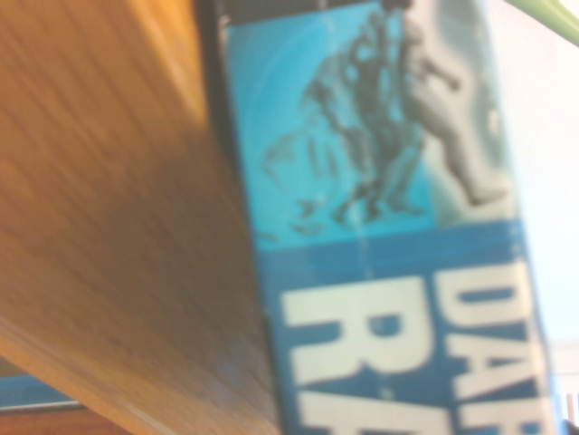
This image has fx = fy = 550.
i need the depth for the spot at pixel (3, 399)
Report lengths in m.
0.25

